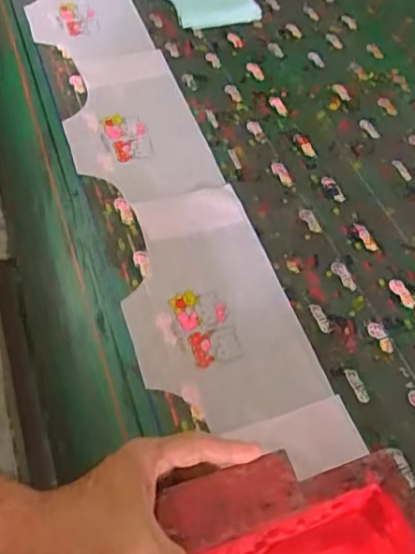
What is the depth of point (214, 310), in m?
0.591
